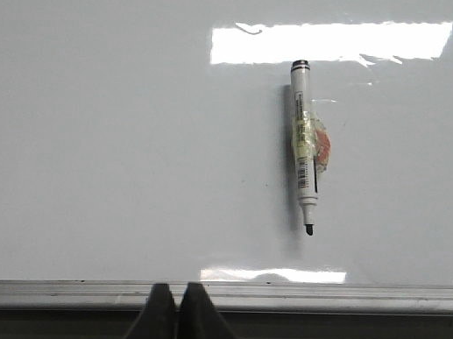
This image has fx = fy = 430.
The TCP reaches the marker at (x=304, y=130) after a tool-frame translation of 3.9 inches right, 0.1 inches up and 8.7 inches forward.
The forward distance from the fingertips along the approach axis to the whiteboard at (x=82, y=139) is 9.6 inches.
Measured left/right from the fingertips, the whiteboard at (x=82, y=139) sits 2.8 inches left.
